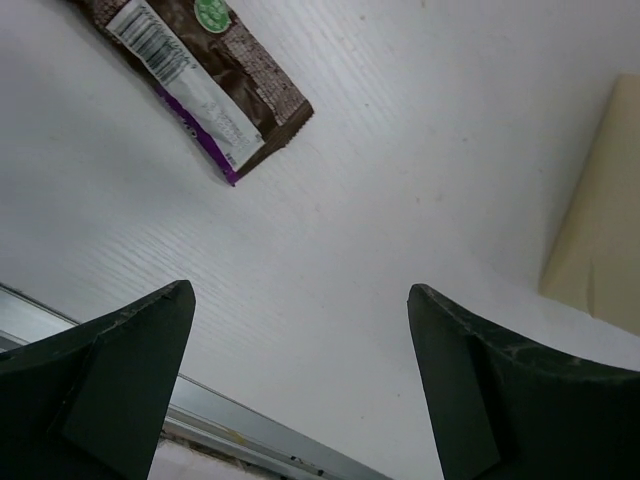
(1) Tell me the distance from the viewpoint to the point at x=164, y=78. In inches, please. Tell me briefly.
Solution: Measured from the camera, the point at x=164, y=78 is 6.7 inches away.
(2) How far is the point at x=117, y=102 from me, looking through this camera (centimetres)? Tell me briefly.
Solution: The point at x=117, y=102 has a depth from the camera of 18.0 centimetres.
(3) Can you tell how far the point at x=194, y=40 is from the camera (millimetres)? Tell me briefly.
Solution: The range from the camera to the point at x=194, y=40 is 170 millimetres.
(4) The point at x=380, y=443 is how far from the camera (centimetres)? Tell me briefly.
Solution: The distance from the camera to the point at x=380, y=443 is 35.4 centimetres.
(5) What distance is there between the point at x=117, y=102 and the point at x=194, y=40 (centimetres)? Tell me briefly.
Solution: The distance from the point at x=117, y=102 to the point at x=194, y=40 is 4.6 centimetres.
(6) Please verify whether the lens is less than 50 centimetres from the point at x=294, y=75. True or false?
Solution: True.
